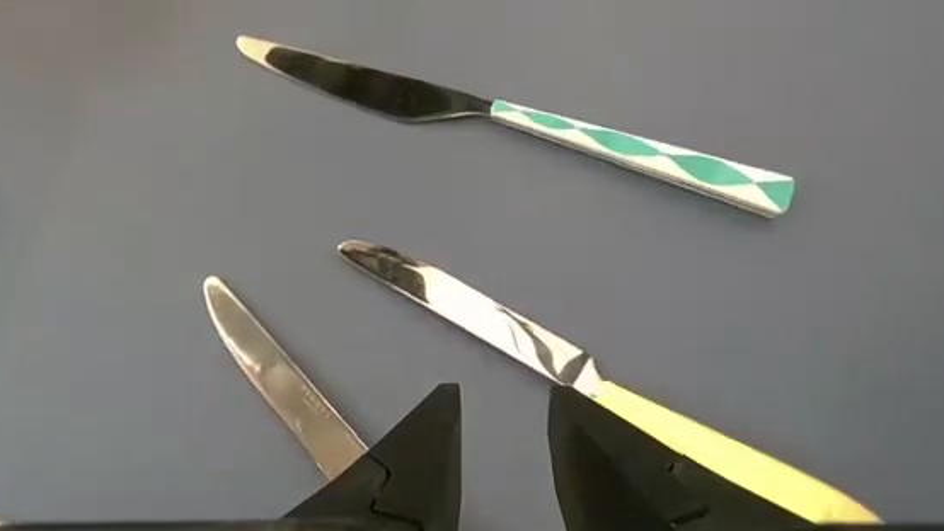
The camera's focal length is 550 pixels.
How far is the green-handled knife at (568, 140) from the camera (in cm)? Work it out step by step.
Real size: about 21.9 cm
Edge pixels: (247, 57), (791, 199)
Apparent size = sqrt((791 - 247)^2 + (199 - 57)^2) = 562 px
Distance = focal length * real size / apparent size = 550 * 21.9 / 562 = 21.4 cm
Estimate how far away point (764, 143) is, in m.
0.219
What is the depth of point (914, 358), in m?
0.199
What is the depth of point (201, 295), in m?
0.197
